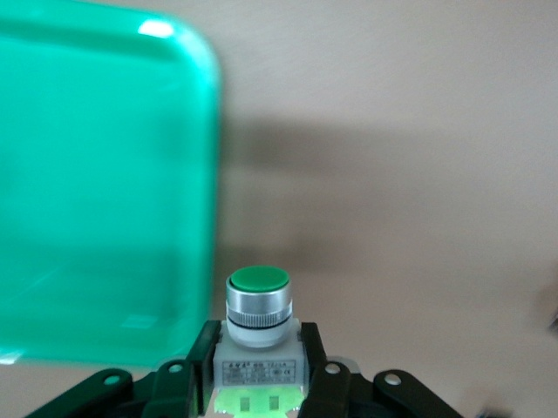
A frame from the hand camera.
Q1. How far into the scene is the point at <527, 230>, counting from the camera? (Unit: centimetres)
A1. 27.5 cm

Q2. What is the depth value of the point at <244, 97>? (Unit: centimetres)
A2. 23.5 cm

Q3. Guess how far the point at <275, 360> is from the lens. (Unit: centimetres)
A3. 13.5 cm

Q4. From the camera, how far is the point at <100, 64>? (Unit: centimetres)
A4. 22.8 cm

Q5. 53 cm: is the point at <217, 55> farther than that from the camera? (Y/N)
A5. N

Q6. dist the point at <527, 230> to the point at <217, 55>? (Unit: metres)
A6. 0.277 m

